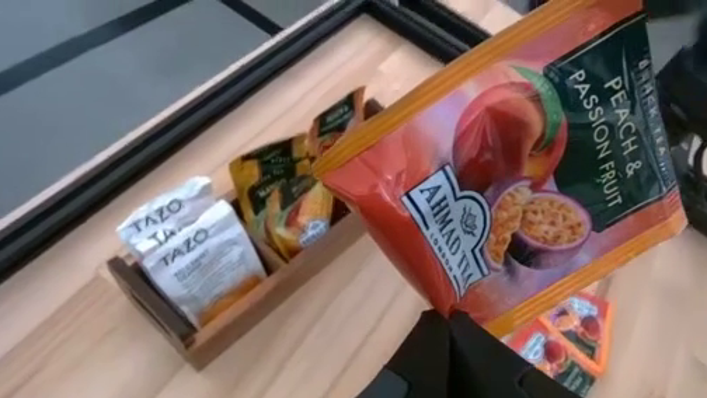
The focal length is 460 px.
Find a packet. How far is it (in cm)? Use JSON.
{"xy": [502, 177], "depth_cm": 10.1}
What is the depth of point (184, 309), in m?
0.295
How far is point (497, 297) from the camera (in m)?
0.110
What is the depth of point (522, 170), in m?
0.101
